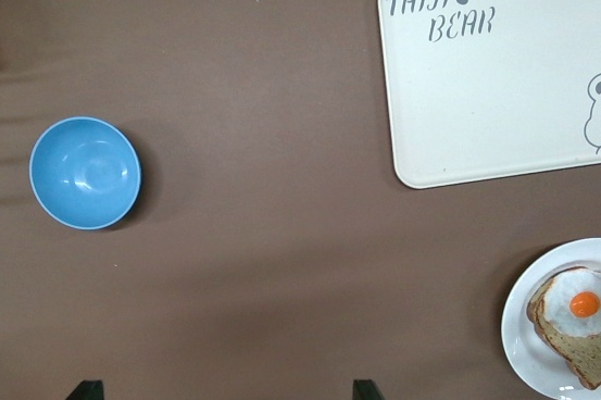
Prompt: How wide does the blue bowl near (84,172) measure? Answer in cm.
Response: 14.2 cm

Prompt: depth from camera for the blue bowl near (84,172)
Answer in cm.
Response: 55.2 cm

